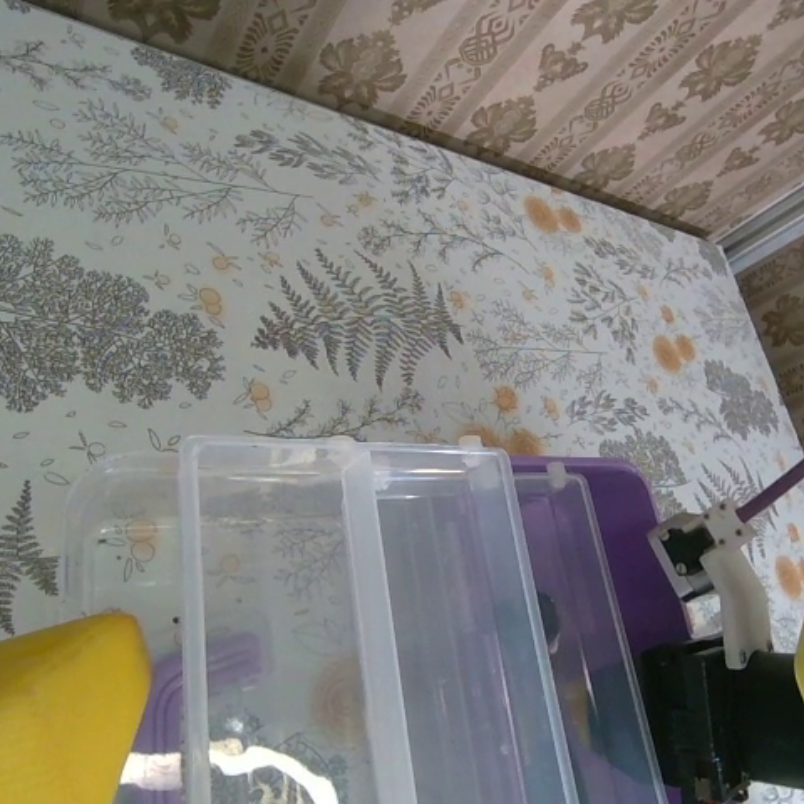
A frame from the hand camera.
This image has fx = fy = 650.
jaw alignment to the lid located at x=615, y=769 (cm): 6.9 right, then 21.0 down
the lid located at x=615, y=769 forward offset from the gripper tips along the tool axis (cm): 12.5
